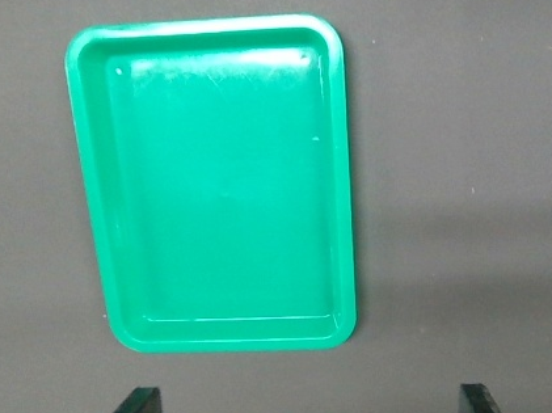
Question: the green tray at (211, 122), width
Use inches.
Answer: I'd estimate 10.4 in.

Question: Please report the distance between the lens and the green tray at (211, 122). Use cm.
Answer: The camera is 51.1 cm from the green tray at (211, 122).

